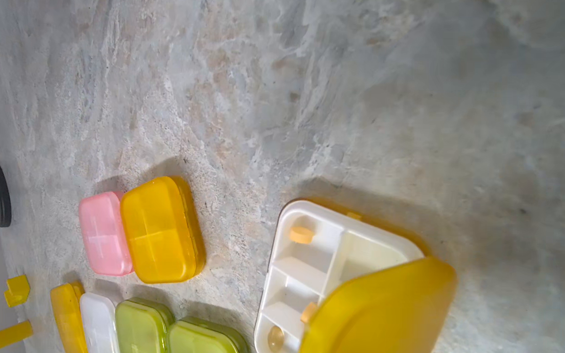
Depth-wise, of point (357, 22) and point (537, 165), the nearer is point (537, 165).
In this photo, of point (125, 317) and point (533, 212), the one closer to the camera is point (533, 212).
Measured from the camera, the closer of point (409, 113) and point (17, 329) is point (409, 113).
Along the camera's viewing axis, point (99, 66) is 26.3 cm out.
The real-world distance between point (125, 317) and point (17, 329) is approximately 45.9 cm.
